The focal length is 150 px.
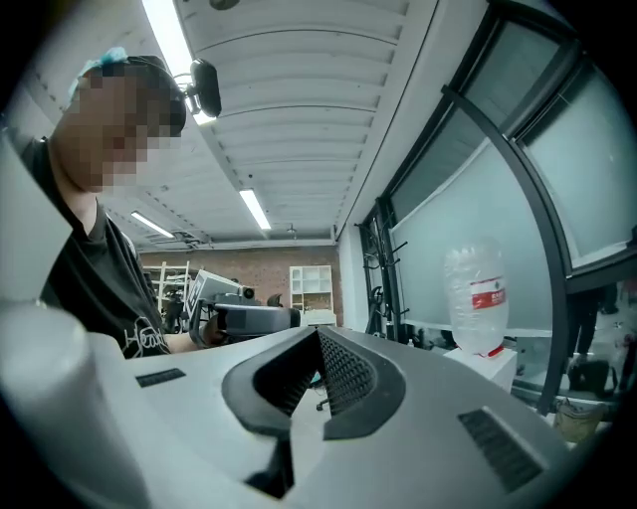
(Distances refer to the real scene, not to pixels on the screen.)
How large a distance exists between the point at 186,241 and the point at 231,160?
2844mm

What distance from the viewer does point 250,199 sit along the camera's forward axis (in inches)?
75.43

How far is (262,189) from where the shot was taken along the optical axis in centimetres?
220.6

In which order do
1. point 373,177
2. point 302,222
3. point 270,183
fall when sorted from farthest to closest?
point 302,222, point 270,183, point 373,177

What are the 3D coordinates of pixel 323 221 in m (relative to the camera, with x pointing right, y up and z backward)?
(0.155, 0.700, -3.361)

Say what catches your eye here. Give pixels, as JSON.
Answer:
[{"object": "bottle", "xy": [476, 293]}]

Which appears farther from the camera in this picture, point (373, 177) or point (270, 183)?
point (270, 183)

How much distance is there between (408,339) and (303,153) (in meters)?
2.649

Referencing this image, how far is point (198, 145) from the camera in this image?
48.80 inches

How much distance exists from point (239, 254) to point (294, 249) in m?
1.439

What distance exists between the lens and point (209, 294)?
17.3 cm

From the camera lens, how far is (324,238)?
377.5 centimetres

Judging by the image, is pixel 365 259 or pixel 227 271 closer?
pixel 365 259

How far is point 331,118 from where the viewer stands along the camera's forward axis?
1265 millimetres

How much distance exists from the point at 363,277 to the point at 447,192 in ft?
6.611

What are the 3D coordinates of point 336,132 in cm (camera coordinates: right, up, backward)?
(22.4, 135.5, -142.8)

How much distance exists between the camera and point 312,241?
11.869 ft

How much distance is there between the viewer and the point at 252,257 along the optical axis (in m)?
3.615
